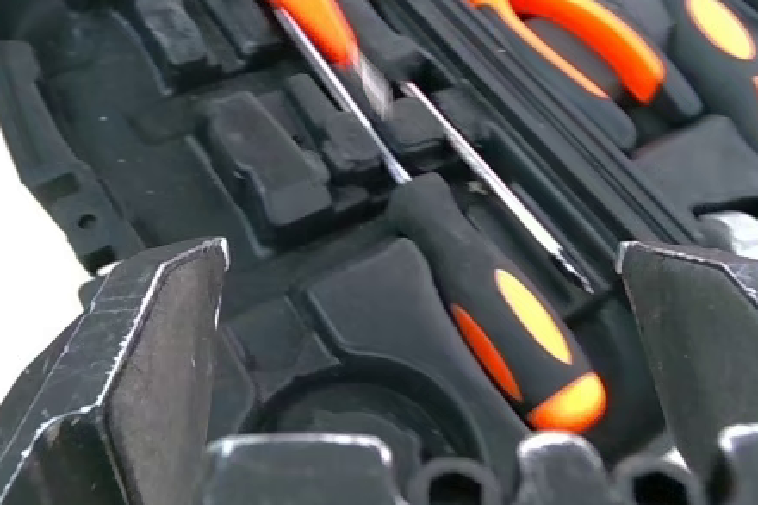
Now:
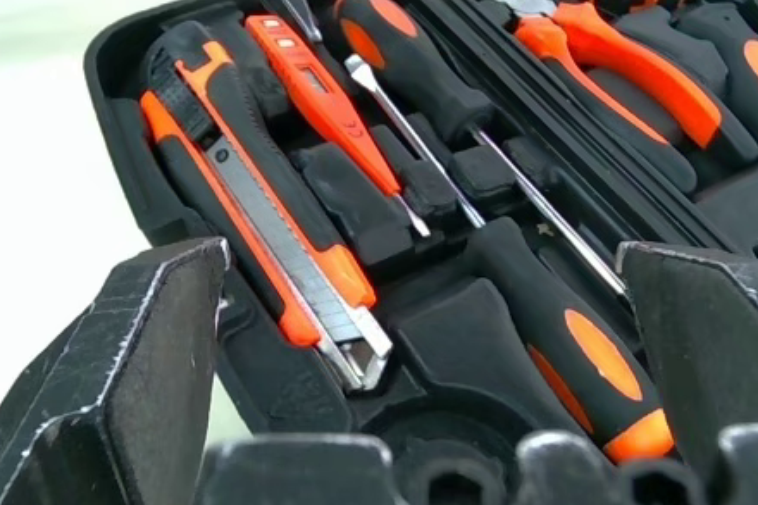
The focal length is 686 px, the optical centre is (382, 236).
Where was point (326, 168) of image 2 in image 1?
[238, 119]
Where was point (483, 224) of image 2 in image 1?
[407, 181]
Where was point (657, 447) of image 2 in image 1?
[587, 414]
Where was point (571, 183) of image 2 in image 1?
[503, 138]
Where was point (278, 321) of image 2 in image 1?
hidden
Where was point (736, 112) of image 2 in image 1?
[679, 67]
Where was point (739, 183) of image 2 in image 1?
[679, 140]
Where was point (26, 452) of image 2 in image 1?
on the gripper
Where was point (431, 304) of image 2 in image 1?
[347, 266]
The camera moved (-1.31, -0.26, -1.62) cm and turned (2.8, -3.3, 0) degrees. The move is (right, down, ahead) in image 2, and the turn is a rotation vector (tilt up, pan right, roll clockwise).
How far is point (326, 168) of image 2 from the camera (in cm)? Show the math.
In image 1: (238, 119)
Lens distortion: small
Corrected for the turn = (238, 119) rotated by (-2.8, 3.3, 0) degrees = (280, 154)
Disparity in x = 280 − 326 = -46 px
Pixels from centre = 280 − 382 = -102 px
Depth = (focal length × move right − pixels from centre × move ahead) ÷ disparity = (686 × (-1.31) − (-102) × (-1.62)) ÷ (-46) = (-898.66 − 165.24) ÷ (-46) = -1063.9 ÷ (-46) = 23.1 cm
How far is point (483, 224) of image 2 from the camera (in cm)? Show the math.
In image 1: (407, 181)
Lens distortion: small
Corrected for the turn = (407, 181) rotated by (-2.8, 3.3, 0) degrees = (447, 215)
Disparity in x = 447 − 483 = -36 px
Pixels from centre = 447 − 382 = 65 px
Depth = (focal length × move right − pixels from centre × move ahead) ÷ disparity = (686 × (-1.31) − 65 × (-1.62)) ÷ (-36) = (-898.66 − (-105.3)) ÷ (-36) = -793.36 ÷ (-36) = 22.0 cm
